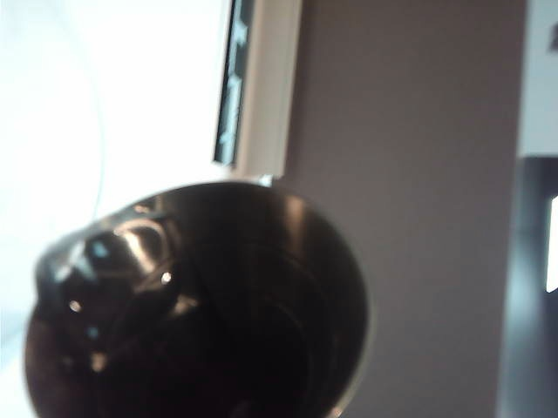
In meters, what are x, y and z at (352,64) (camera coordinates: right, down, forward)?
(0.094, -0.196, 0.542)

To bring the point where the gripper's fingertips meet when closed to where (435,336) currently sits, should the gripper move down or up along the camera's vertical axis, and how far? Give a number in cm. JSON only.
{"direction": "down", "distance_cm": 11.4}

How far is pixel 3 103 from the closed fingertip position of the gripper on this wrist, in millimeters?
247

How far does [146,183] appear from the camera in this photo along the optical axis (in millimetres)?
374

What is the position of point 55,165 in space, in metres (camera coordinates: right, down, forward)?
(-0.163, -0.030, 0.284)

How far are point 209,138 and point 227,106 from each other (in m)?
0.06

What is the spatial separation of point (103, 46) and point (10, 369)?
0.804ft

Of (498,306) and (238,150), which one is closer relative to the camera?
(498,306)

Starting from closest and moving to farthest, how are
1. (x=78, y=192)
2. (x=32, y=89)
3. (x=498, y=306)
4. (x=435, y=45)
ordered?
(x=32, y=89) → (x=78, y=192) → (x=498, y=306) → (x=435, y=45)

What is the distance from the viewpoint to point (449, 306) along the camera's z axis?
0.46 m

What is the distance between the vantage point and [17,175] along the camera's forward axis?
0.851 feet

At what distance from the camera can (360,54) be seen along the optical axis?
21.23 inches

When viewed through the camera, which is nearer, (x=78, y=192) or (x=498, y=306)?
(x=78, y=192)

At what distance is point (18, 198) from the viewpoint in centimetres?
26.1

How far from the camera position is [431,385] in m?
0.46

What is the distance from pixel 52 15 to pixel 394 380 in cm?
49.4

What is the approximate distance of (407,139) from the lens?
19.82 inches

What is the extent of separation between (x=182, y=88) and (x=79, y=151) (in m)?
0.15

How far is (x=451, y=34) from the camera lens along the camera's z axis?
1.631 ft

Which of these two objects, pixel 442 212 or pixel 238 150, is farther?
pixel 238 150

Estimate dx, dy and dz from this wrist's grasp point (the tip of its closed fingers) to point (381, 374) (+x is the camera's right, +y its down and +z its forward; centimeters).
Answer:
(12.8, 16.7, 39.0)

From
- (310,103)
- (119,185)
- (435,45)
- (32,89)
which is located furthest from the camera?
(310,103)

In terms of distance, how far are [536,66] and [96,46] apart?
1916mm

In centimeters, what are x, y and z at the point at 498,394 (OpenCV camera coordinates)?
(23.5, 20.4, 43.6)

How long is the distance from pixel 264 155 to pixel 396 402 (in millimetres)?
353

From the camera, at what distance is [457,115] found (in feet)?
1.59

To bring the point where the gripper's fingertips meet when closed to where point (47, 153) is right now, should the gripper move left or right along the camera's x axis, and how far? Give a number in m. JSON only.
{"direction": "left", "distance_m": 0.156}
